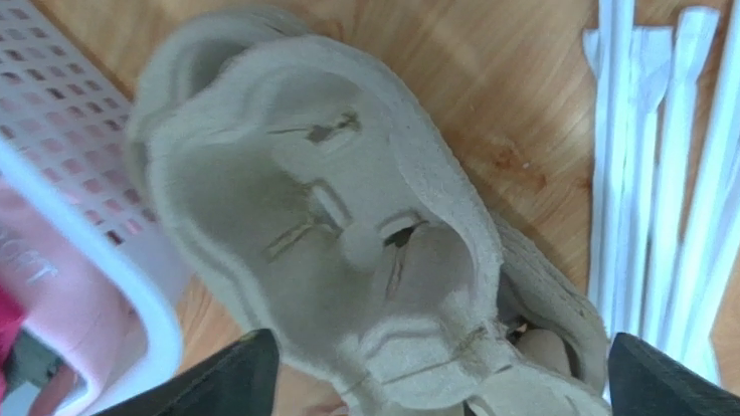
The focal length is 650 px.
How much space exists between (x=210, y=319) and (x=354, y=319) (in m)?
0.192

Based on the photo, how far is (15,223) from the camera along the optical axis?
0.875 feet

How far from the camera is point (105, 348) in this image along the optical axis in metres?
0.272

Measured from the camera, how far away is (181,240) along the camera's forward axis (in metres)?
0.223

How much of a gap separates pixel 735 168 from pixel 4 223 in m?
0.281

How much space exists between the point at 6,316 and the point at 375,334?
12.9 centimetres

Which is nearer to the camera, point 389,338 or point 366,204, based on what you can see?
point 389,338

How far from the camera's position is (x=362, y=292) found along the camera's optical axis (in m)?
0.242

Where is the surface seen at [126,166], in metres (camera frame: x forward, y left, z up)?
(0.284, 0.099, 0.016)

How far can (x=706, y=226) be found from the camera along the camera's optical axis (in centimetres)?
24.9

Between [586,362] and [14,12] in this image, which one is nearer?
[586,362]

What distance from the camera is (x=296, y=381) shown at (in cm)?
40.2

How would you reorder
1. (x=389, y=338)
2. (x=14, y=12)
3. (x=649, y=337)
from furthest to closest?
(x=14, y=12), (x=649, y=337), (x=389, y=338)

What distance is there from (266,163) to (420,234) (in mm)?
60

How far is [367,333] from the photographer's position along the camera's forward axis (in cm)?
21.7

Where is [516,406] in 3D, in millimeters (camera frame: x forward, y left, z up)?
(256, -60, -81)

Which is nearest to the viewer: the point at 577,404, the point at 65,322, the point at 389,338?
the point at 577,404

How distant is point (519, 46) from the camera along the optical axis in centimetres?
25.7

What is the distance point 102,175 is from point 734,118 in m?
0.248

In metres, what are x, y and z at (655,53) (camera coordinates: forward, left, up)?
(0.226, -0.101, 0.055)

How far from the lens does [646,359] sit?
0.116 meters

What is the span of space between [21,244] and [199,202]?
88 mm

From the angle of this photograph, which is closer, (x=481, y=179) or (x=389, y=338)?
(x=389, y=338)
